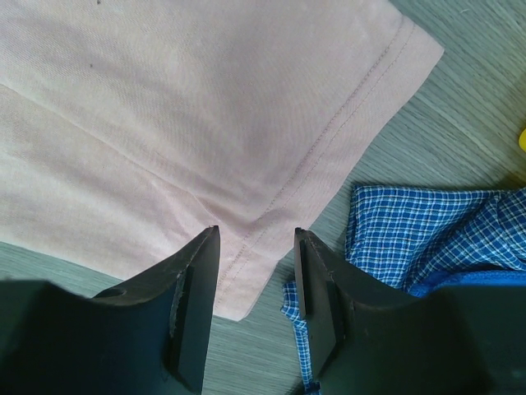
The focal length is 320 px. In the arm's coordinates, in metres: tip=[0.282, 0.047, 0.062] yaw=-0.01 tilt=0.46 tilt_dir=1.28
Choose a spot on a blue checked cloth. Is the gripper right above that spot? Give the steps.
Blue checked cloth: at (422, 240)
Spot straight below the gripper: (249, 198)
Gap right in the picture ≈ 0.113 m
Gap up in the picture ≈ -0.034 m
Picture right, in the arm's axes = (cos(yaw), sin(yaw)) = (cos(-0.01), sin(-0.01)) = (1.000, -0.010)
Picture up, in the arm's axes = (-sin(yaw), cos(yaw)) = (0.010, 1.000)
Move = gap right * picture right + gap up * picture up = 0.113 * (1.000, -0.010) + (-0.034) * (0.010, 1.000) = (0.113, -0.035) m
New position = tip + move = (0.282, 0.047) + (0.113, -0.035) = (0.395, 0.012) m
Distance to move = sqrt(0.113^2 + (-0.035)^2) = 0.118 m
Lined up (within 0.02 m)? 0.118 >= 0.02, so no
